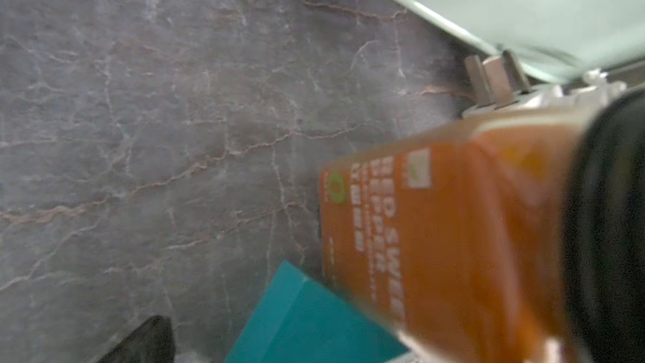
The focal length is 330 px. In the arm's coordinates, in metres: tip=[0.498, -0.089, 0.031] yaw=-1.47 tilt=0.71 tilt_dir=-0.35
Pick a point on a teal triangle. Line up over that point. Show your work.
Teal triangle: at (297, 350)
Spot straight below the gripper: (327, 329)
Gap right in the picture: about -0.011 m
Gap up in the picture: about -0.002 m
Picture right, in the arm's axes = (cos(yaw), sin(yaw)) = (cos(-1.47), sin(-1.47)) = (0.101, -0.995)
Picture up, in the arm's axes = (-sin(yaw), cos(yaw)) = (0.995, 0.101)
Move = gap right * picture right + gap up * picture up = -0.011 * (0.101, -0.995) + (-0.002) * (0.995, 0.101) = (-0.003, 0.011) m
Target = tip + move = (0.498, -0.089) + (-0.003, 0.011) = (0.495, -0.078) m
Distance to move = sqrt((-0.003)^2 + 0.011^2) = 0.011 m
Lined up to begin with (within 0.02 m)? 0.011 < 0.02, so yes
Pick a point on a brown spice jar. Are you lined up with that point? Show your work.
Brown spice jar: at (446, 254)
Spot straight below the gripper: (327, 329)
Gap right in the picture: about 0.002 m
Gap up in the picture: about 0.027 m
Picture right, in the arm's axes = (cos(yaw), sin(yaw)) = (cos(-1.47), sin(-1.47)) = (0.101, -0.995)
Picture up, in the arm's axes = (-sin(yaw), cos(yaw)) = (0.995, 0.101)
Move = gap right * picture right + gap up * picture up = 0.002 * (0.101, -0.995) + 0.027 * (0.995, 0.101) = (0.027, 0.001) m
Target = tip + move = (0.498, -0.089) + (0.027, 0.001) = (0.525, -0.088) m
Distance to move = sqrt(0.027^2 + 0.001^2) = 0.027 m
Lined up (within 0.02 m)? 0.027 >= 0.02, so no
